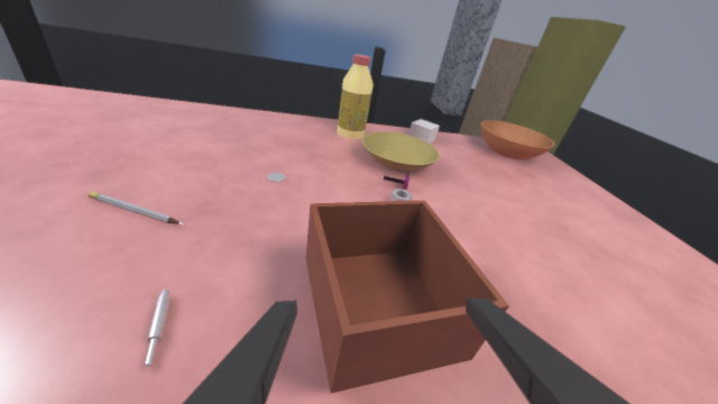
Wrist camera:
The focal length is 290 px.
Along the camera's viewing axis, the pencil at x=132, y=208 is 29.9 centimetres out.
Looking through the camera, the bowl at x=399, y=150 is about 54.1 centimetres away.
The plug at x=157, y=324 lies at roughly 20.3 centimetres from the camera.
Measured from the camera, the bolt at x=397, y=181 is 42.8 centimetres away.
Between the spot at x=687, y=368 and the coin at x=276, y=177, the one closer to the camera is the spot at x=687, y=368.
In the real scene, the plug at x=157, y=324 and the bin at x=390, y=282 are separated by 18.5 centimetres, point to point.
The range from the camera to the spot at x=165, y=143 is 43.5 centimetres.
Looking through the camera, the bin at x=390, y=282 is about 27.5 centimetres away.
